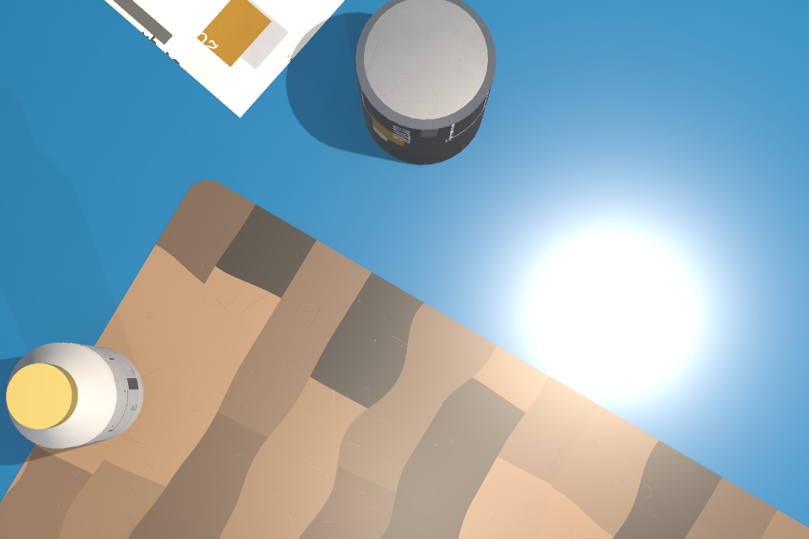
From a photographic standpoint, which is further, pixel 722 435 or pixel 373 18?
pixel 722 435

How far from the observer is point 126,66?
820 mm

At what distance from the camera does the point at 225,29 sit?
0.82 metres

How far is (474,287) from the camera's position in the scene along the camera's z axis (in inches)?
31.91

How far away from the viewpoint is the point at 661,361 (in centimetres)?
80.7

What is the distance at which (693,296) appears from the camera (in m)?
0.81

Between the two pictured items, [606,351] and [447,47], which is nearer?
[447,47]

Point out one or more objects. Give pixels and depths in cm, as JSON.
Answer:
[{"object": "bottle", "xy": [73, 394], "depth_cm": 68.4}]

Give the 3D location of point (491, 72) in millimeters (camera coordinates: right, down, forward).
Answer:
(41, -92, 698)

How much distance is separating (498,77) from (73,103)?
233 millimetres

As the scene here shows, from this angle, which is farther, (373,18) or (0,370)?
(0,370)

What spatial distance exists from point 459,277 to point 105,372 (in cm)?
20.2

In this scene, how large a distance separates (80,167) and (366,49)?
205 mm

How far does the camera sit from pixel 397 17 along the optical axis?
2.289 ft

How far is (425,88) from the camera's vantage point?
695 millimetres

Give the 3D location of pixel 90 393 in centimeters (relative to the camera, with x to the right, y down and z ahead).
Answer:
(-14.8, 5.9, 70.5)

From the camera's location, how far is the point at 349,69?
0.82 metres

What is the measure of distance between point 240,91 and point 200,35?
0.125ft
